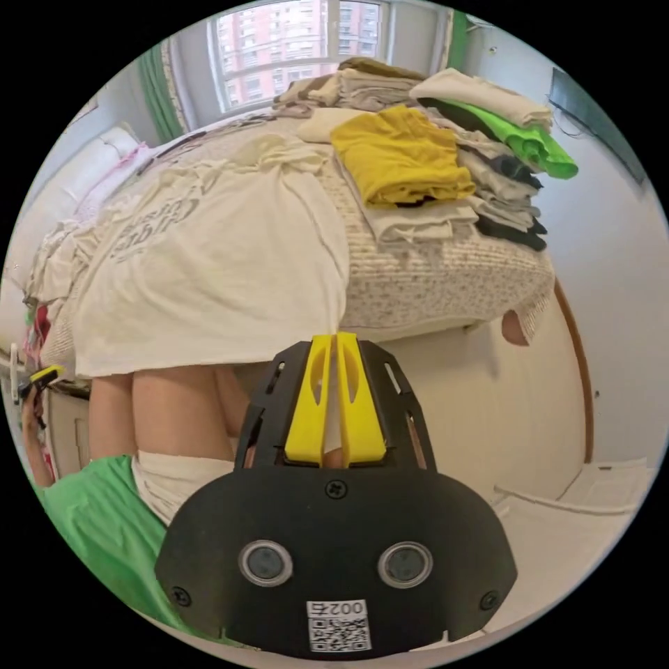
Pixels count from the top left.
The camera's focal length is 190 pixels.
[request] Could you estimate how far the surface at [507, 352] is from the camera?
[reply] From the viewpoint of this photo, the surface at [507, 352] is 87.0 cm away.
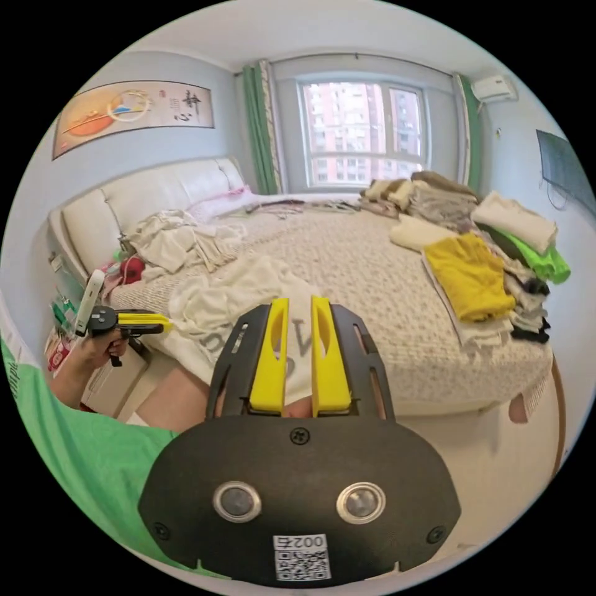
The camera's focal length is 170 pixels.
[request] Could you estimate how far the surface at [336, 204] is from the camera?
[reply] From the viewpoint of this photo, the surface at [336, 204] is 121.1 cm away.
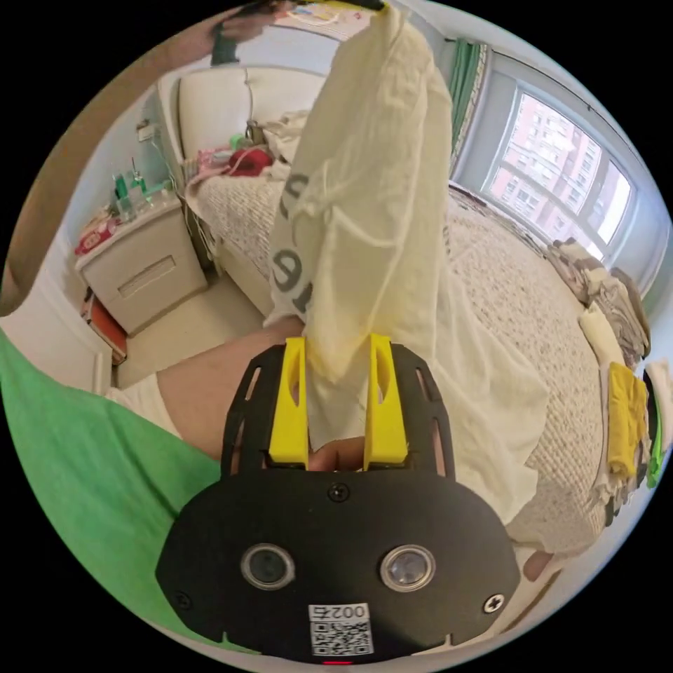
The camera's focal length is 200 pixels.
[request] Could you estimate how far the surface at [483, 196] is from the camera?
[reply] From the viewpoint of this photo, the surface at [483, 196] is 166.8 cm away.
